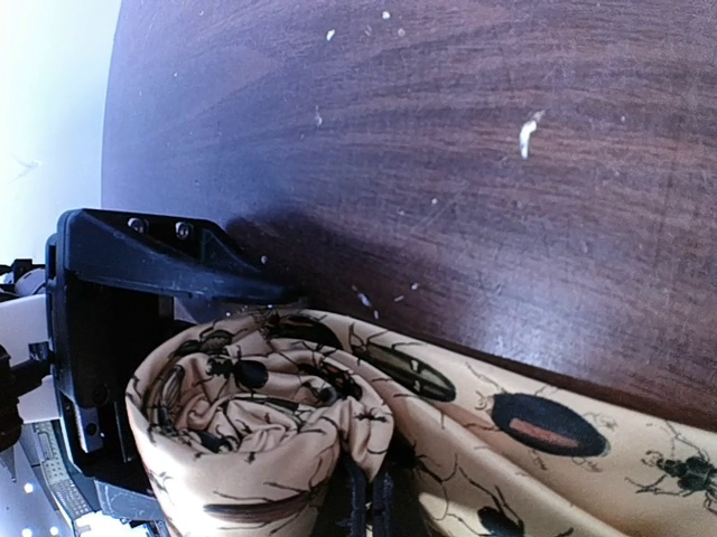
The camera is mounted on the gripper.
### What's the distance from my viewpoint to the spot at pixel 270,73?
The camera is 118 mm from the spot at pixel 270,73.

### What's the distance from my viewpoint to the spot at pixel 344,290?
The camera is 102 mm from the spot at pixel 344,290.

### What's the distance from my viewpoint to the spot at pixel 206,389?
The camera is 87 mm from the spot at pixel 206,389.

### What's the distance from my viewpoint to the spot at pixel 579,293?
The camera is 58 mm from the spot at pixel 579,293.

